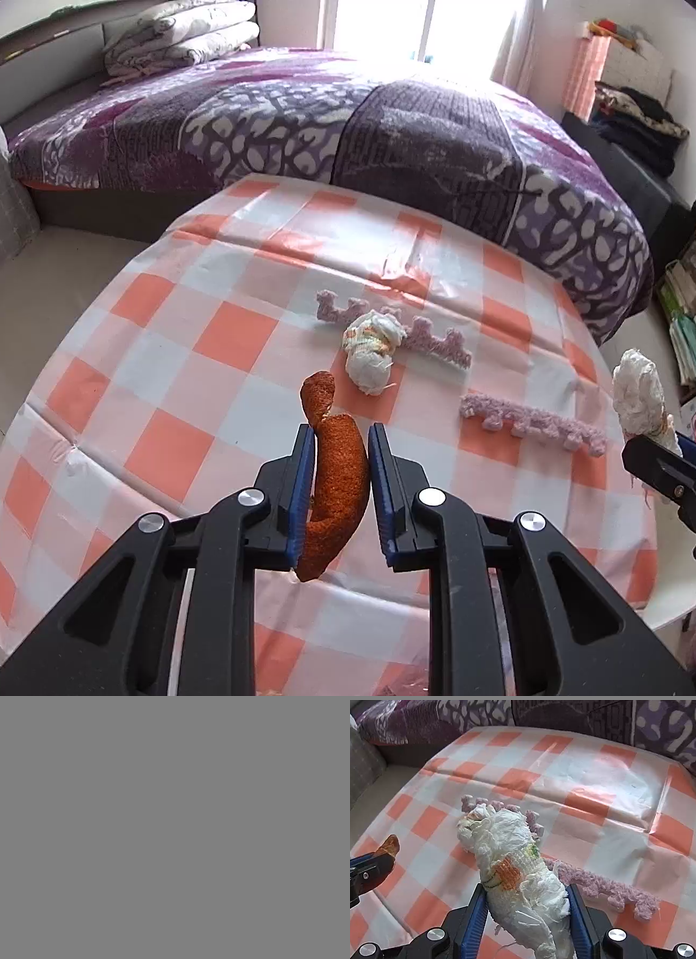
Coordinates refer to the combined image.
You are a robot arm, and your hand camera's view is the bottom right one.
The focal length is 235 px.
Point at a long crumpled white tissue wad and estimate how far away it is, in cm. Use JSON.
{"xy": [517, 866], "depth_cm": 10.8}
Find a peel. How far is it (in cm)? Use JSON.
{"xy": [389, 846], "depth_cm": 20.3}
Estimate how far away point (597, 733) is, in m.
0.393
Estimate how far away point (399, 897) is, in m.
0.289
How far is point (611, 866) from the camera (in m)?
0.230
